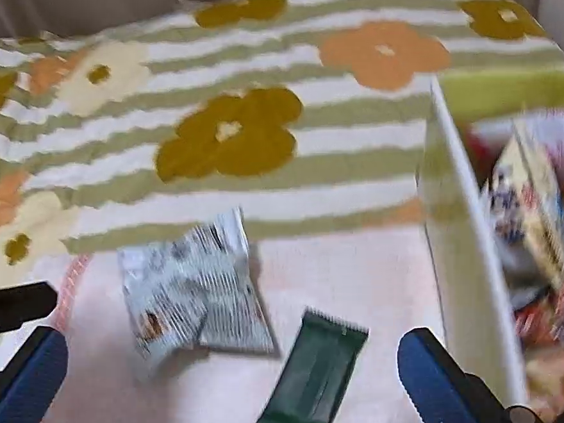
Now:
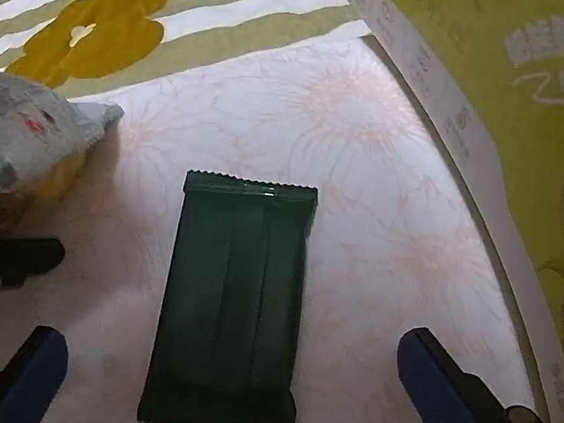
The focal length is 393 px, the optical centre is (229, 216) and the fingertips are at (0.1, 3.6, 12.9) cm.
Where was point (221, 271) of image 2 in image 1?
[310, 366]
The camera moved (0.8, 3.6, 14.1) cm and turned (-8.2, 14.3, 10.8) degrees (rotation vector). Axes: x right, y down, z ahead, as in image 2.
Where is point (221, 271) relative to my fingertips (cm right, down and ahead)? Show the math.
Same point in image 1: (310, 366)
Lens distortion: too large to triangulate
Depth by eye ≈ 13.2 cm
Right of the camera = (x - centre x) * depth / focal length = (221 - 229) * 13.2 / 393 = -0.3 cm
Down from the camera = (y - centre y) * depth / focal length = (271 - 216) * 13.2 / 393 = 1.8 cm
Offset = (right, down, depth) - fingertips = (-0.3, 1.8, 13.2) - (0.1, 3.6, 12.9) = (-0.4, -1.8, 0.3) cm
If I closed now, would that point be between the fingertips? maybe
